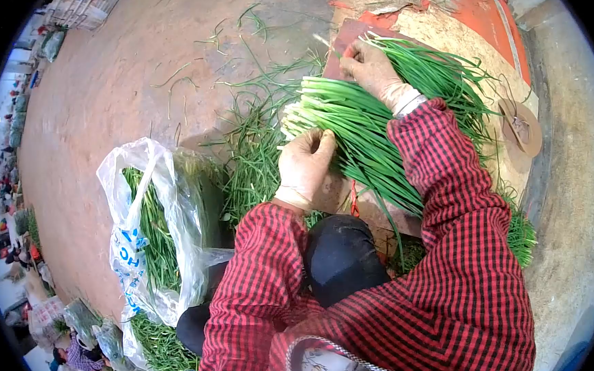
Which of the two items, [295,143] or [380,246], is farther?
[380,246]

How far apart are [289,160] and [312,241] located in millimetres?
128

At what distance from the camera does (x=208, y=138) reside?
2.484 ft

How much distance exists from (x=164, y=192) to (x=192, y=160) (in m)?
0.13

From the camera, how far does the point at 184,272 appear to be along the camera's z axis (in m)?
0.45

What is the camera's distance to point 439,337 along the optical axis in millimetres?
124

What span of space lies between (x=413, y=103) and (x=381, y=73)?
63mm

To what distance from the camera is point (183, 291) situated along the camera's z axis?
0.45 meters

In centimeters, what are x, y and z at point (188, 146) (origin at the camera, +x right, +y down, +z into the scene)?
(-44.5, -16.5, 77.0)

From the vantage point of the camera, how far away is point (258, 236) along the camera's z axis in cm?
27.8

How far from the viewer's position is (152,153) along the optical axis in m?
0.37

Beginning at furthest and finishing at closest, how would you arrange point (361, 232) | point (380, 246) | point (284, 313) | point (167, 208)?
point (380, 246) > point (167, 208) > point (361, 232) > point (284, 313)

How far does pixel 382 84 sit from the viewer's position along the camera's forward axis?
255mm

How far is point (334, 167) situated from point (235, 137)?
18.85 inches

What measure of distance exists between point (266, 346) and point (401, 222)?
339 mm

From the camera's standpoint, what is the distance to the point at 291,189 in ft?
0.97

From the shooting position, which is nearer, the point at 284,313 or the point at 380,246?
the point at 284,313

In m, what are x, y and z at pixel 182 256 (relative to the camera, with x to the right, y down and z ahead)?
(-0.292, 0.177, 0.452)

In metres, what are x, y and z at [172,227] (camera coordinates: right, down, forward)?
(-0.314, 0.103, 0.456)

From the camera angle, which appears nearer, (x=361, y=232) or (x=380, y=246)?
(x=361, y=232)

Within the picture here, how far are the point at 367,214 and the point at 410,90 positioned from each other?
249 mm

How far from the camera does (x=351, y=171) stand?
375 millimetres

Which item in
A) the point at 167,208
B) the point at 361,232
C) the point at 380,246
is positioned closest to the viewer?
the point at 361,232
